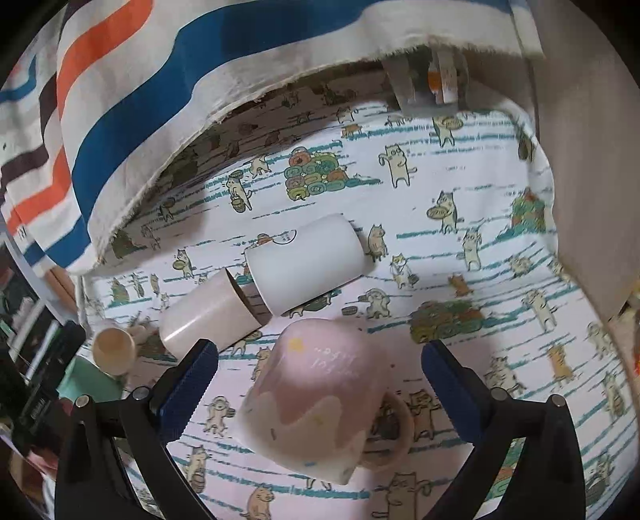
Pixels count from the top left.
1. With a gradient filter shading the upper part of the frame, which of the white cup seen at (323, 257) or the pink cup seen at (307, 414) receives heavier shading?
the white cup
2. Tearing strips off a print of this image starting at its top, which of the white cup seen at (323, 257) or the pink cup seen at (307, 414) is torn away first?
the white cup
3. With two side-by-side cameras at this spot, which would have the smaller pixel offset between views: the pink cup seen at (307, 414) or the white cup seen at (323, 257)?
the white cup
